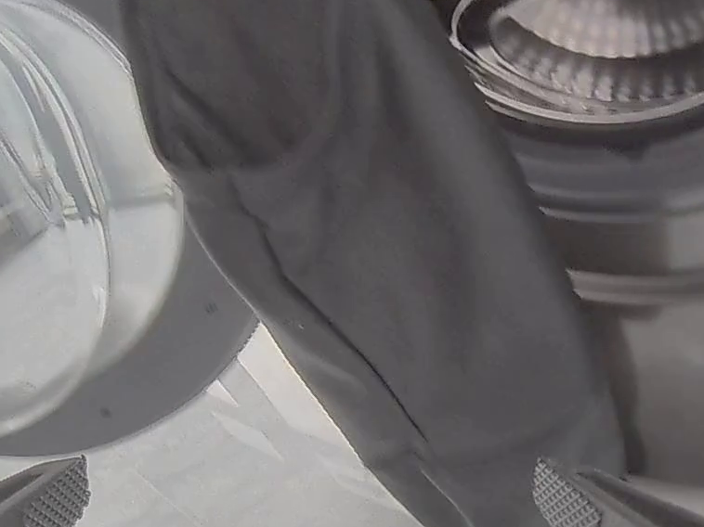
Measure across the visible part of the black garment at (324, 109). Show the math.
Real size ≈ 9.2 cm
Endpoints: (182, 190), (445, 41)
Size in pixels = √((445 - 182)² + (190 - 41)²) = 302 px
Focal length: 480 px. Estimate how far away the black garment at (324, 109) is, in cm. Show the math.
Distance from the camera = focal length · real size / size in pixels = 480 · 9.2 / 302 = 14.6 cm
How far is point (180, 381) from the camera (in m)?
0.37
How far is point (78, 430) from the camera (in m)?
0.36
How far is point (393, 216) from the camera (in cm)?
15.1
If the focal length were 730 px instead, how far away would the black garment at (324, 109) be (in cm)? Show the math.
Distance from the camera = focal length · real size / size in pixels = 730 · 9.2 / 302 = 22.2 cm
